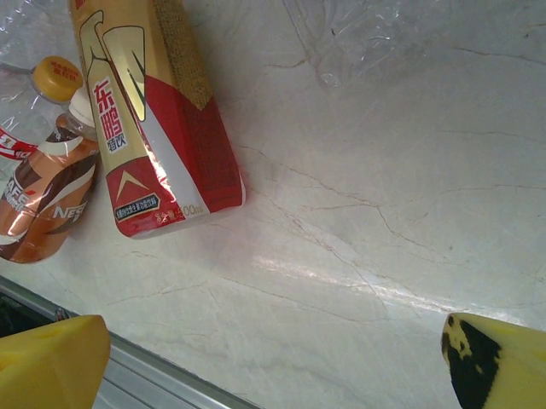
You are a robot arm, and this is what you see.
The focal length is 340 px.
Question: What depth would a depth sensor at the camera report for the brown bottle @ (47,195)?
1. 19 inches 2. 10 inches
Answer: 2. 10 inches

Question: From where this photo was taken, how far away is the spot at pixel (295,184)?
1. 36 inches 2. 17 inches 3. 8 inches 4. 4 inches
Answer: 3. 8 inches

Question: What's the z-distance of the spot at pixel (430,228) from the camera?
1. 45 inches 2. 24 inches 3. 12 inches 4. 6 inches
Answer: 4. 6 inches

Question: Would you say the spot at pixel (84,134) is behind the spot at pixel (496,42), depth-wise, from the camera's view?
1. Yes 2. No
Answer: 1. Yes

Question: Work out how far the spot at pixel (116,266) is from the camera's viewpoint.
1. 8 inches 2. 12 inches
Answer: 2. 12 inches

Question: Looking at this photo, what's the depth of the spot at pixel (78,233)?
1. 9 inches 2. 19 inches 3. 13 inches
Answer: 3. 13 inches

